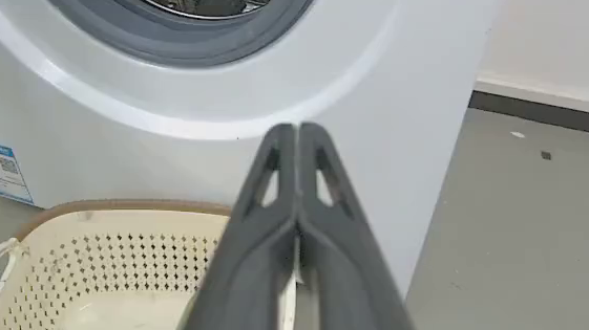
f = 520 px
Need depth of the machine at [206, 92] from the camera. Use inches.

21.1 in

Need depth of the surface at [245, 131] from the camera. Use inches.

21.2 in

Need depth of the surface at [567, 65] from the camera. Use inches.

35.9 in

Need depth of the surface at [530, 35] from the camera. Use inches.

35.2 in

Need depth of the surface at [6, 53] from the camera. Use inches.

22.1 in

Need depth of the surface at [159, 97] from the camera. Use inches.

22.0 in

